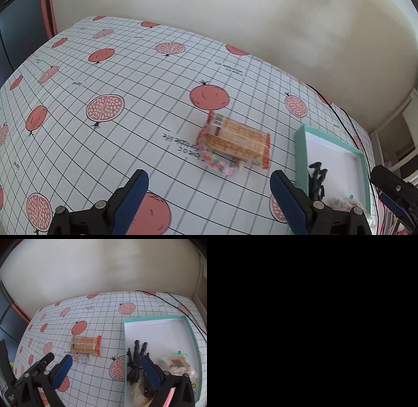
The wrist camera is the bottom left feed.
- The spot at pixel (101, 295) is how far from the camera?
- about 402 mm
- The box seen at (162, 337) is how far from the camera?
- about 193 mm
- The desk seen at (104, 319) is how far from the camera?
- about 299 mm
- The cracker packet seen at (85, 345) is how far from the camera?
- about 214 mm
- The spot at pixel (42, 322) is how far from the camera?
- about 455 mm
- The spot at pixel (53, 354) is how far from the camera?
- about 157 mm
